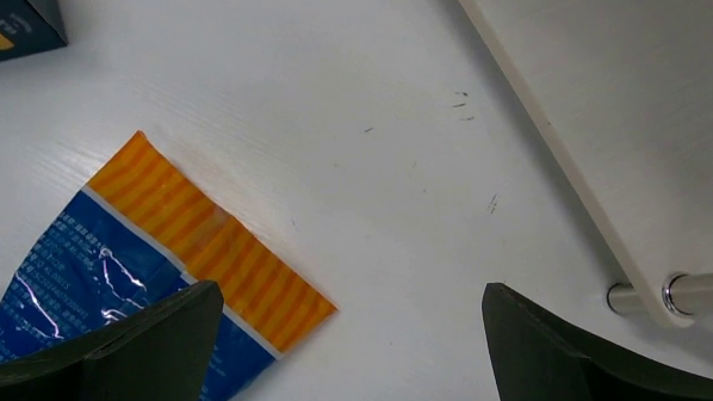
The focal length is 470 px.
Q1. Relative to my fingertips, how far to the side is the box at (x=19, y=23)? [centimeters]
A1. 24.5 left

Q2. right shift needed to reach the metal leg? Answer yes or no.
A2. yes

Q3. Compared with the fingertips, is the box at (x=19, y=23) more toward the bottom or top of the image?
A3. top

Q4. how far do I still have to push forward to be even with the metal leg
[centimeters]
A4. 7.0

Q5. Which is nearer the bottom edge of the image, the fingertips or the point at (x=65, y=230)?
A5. the fingertips

